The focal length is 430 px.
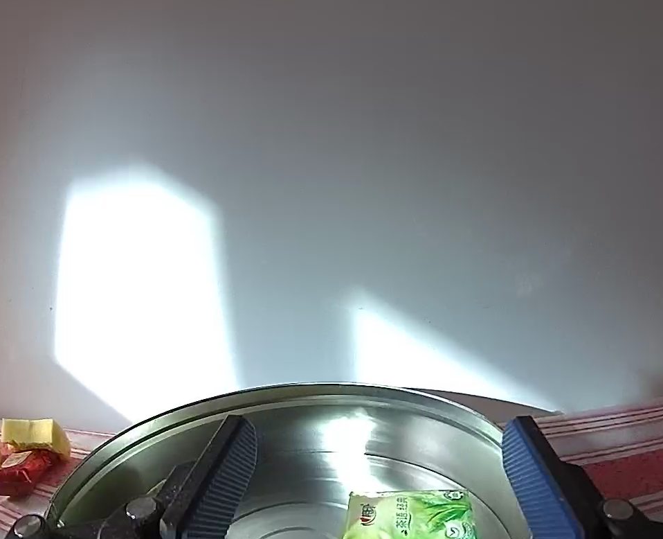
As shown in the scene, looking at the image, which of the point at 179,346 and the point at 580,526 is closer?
the point at 580,526

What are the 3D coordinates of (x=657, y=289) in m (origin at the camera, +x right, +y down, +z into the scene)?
(0.316, 0.013, 0.329)

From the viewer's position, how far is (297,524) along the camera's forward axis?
245mm

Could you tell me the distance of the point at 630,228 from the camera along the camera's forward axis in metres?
0.326

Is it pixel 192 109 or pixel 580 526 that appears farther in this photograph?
pixel 192 109

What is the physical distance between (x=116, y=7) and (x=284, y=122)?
0.803 ft

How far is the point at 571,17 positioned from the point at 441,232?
0.251 meters

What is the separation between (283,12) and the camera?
33.4cm

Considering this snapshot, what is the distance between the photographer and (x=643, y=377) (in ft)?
1.114

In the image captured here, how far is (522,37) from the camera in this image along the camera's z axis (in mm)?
315

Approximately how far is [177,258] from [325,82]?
0.200 m

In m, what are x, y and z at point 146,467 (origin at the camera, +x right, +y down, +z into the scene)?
(-0.137, 0.137, 0.263)

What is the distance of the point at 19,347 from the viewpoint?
402mm

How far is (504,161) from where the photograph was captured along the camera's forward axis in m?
0.333

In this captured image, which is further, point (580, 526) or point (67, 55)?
point (67, 55)

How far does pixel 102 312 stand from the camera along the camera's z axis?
1.259ft

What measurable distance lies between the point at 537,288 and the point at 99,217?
41.4 centimetres

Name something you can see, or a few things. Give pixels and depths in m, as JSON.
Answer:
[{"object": "green tissue pack", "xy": [411, 529], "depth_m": 0.192}]
